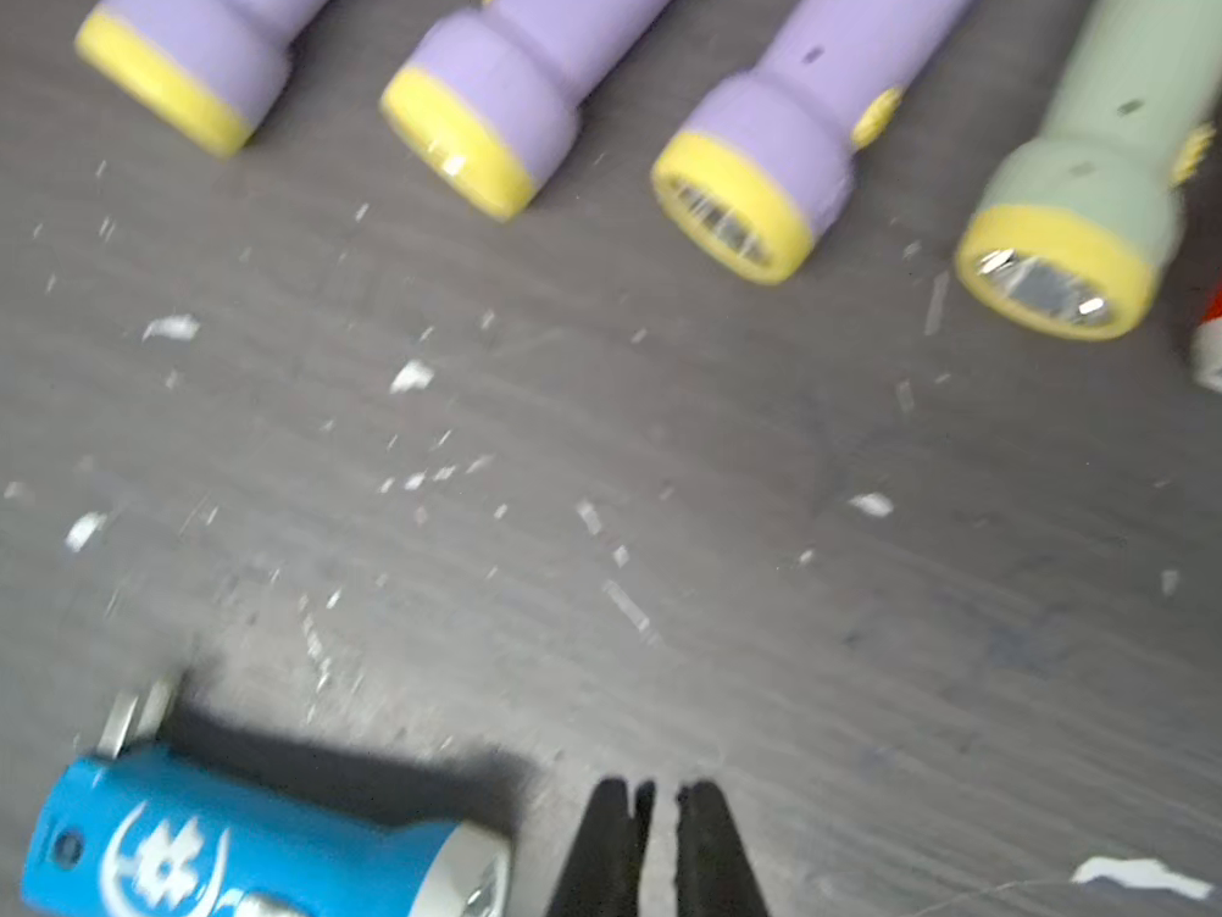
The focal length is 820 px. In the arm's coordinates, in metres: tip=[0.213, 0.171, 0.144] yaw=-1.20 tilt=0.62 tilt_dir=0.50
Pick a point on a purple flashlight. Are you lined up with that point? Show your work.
Purple flashlight: at (193, 27)
Where the gripper would land, going straight down: (724, 626)
Gap right in the picture: about -0.135 m
Gap up in the picture: about 0.144 m
Picture right, in the arm's axes = (cos(yaw), sin(yaw)) = (cos(-1.20), sin(-1.20)) = (0.362, -0.932)
Picture up, in the arm's axes = (-sin(yaw), cos(yaw)) = (0.932, 0.362)
Move = gap right * picture right + gap up * picture up = -0.135 * (0.362, -0.932) + 0.144 * (0.932, 0.362) = (0.085, 0.178) m
Goal = tip + move = (0.213, 0.171) + (0.085, 0.178) = (0.298, 0.349) m
Distance to move = sqrt(0.085^2 + 0.178^2) = 0.197 m
Lined up (within 0.02 m)? 0.197 >= 0.02, so no
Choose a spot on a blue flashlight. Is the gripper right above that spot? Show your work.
Blue flashlight: at (346, 916)
Where the gripper would land, going straight down: (724, 626)
Gap right in the picture: about -0.084 m
Gap up in the picture: about -0.056 m
Picture right, in the arm's axes = (cos(yaw), sin(yaw)) = (cos(-1.20), sin(-1.20)) = (0.362, -0.932)
Picture up, in the arm's axes = (-sin(yaw), cos(yaw)) = (0.932, 0.362)
Move = gap right * picture right + gap up * picture up = -0.084 * (0.362, -0.932) + (-0.056) * (0.932, 0.362) = (-0.083, 0.058) m
Goal = tip + move = (0.213, 0.171) + (-0.083, 0.058) = (0.130, 0.229) m
Distance to move = sqrt((-0.083)^2 + 0.058^2) = 0.101 m
Lined up (within 0.02 m)? 0.101 >= 0.02, so no
